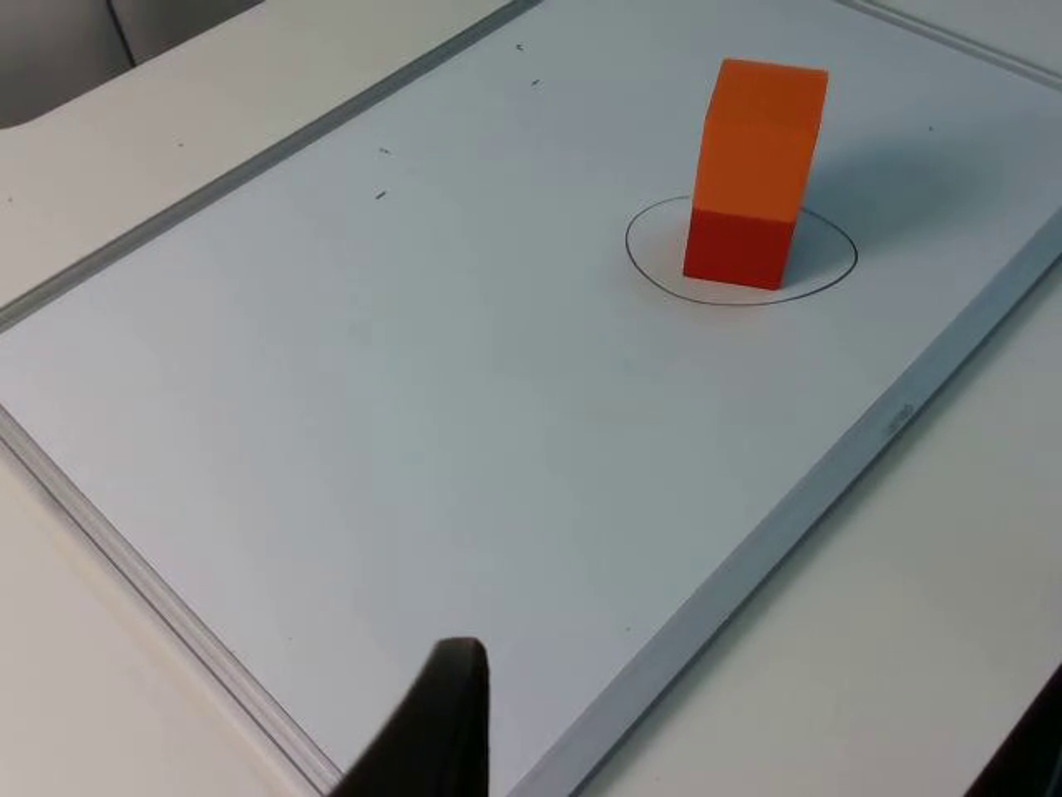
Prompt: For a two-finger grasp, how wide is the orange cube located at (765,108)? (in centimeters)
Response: 4.9 centimeters.

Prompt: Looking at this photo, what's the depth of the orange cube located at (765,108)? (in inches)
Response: 17.9 inches.

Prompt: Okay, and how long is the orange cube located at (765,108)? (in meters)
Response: 0.108 meters.

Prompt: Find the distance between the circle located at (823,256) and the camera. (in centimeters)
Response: 54.1 centimeters.

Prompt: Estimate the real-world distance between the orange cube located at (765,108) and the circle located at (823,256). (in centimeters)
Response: 11.2 centimeters.

